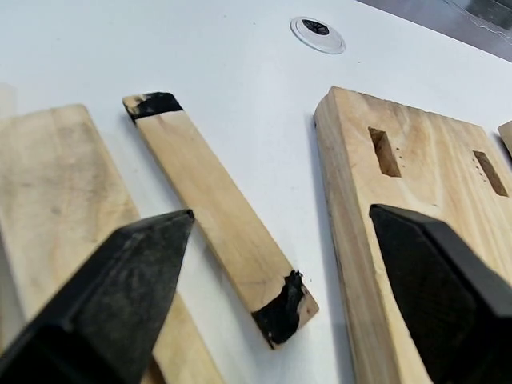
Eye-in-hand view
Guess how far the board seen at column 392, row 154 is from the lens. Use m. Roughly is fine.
Estimated at 0.17 meters.
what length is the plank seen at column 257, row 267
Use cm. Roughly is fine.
Best guess, 16 centimeters.
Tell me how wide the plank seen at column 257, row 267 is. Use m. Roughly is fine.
About 0.03 meters across.
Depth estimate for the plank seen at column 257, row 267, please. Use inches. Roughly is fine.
That's 5 inches.
